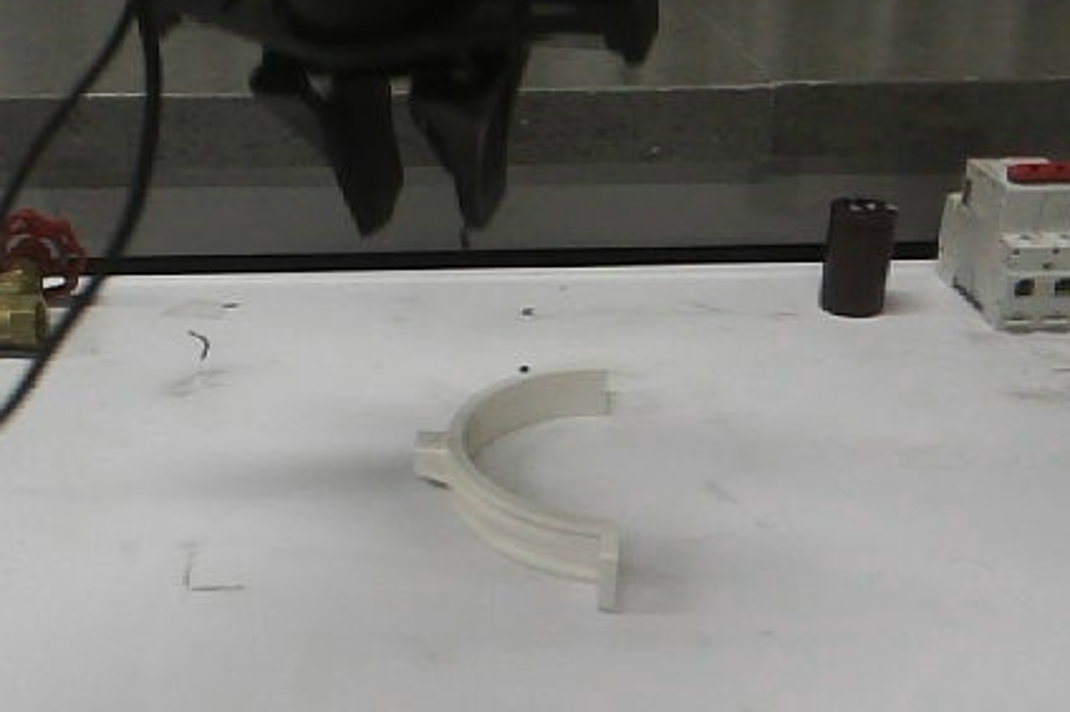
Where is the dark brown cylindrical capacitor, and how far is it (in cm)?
(861, 231), 57.6 cm
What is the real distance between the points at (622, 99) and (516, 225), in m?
0.089
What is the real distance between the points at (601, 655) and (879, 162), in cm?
36.9
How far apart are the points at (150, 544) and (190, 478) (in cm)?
4.3
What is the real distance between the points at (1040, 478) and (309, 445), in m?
0.278
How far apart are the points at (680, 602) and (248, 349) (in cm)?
26.2
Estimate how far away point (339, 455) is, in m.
0.486
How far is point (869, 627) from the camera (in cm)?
38.3
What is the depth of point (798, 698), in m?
0.353
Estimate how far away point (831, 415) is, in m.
0.508
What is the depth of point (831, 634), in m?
0.380
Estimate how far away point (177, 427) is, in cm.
50.6
